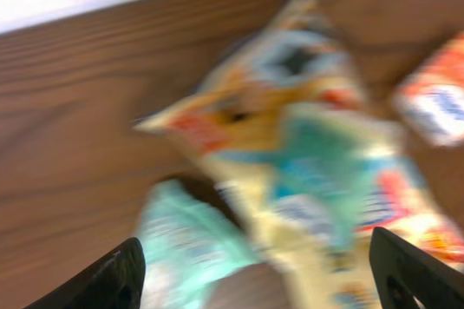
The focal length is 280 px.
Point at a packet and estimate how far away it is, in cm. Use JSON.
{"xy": [197, 251], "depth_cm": 18.4}
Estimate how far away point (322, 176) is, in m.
0.189
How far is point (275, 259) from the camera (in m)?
0.200
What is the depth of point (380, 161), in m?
0.194
